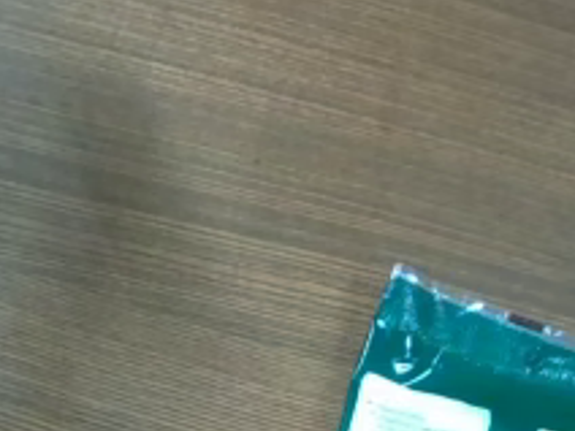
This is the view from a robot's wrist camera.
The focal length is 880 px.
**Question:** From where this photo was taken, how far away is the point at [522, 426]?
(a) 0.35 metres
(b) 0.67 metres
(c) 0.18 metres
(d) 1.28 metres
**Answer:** (a)

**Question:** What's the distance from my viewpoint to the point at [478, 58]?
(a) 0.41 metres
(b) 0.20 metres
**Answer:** (a)

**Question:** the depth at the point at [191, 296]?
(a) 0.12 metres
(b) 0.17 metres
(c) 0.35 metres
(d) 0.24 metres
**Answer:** (c)

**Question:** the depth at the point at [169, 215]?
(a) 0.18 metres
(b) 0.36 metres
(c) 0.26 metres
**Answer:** (b)

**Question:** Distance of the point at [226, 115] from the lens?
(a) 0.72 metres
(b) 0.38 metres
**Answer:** (b)

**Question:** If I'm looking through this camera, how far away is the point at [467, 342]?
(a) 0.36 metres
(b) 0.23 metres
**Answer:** (a)

